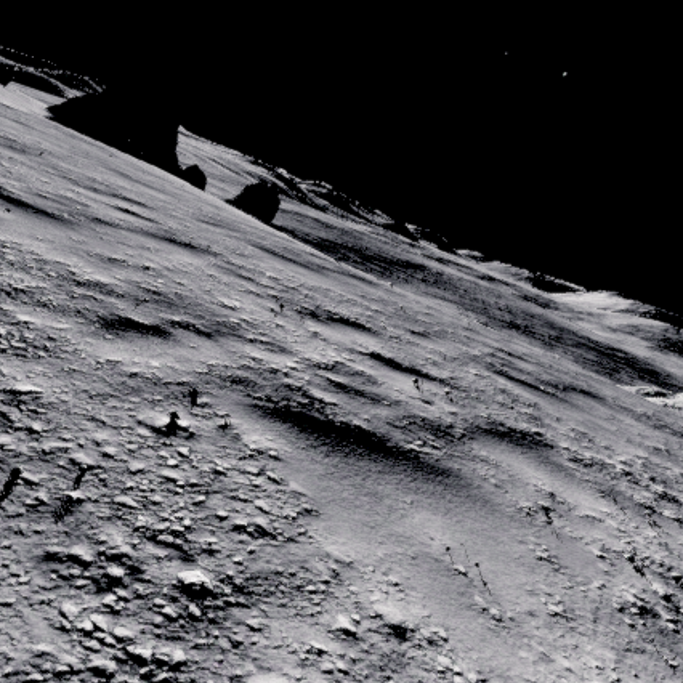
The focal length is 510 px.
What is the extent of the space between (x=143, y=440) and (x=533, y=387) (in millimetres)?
5261

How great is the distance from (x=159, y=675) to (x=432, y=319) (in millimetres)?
7357

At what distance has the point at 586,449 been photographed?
446cm

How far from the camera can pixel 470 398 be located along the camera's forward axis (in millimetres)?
4532

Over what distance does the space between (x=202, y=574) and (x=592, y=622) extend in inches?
60.1

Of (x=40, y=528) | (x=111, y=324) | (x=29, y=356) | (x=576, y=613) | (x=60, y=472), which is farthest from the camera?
(x=111, y=324)

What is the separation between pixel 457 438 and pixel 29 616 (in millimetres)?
2678

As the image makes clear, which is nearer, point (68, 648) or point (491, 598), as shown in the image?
point (68, 648)

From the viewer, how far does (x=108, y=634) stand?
115 centimetres

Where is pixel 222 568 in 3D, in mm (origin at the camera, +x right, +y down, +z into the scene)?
(-356, 677, 1486)

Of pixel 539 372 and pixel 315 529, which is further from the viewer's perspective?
pixel 539 372

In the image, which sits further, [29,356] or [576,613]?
[29,356]

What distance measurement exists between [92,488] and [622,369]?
65.0 meters

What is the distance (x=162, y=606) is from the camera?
1281 millimetres

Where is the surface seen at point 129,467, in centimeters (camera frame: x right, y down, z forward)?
(-75, 44, 175)

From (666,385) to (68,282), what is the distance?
68.1 metres

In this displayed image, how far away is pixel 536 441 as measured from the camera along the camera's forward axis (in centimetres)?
406

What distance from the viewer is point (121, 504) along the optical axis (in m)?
1.57

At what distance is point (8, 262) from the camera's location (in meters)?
3.16

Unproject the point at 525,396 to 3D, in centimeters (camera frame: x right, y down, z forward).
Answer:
(194, 60, 552)

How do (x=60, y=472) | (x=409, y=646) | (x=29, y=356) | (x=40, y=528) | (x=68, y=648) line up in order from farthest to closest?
(x=29, y=356), (x=60, y=472), (x=409, y=646), (x=40, y=528), (x=68, y=648)

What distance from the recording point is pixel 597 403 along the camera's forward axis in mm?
7005

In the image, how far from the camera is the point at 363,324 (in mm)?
5649
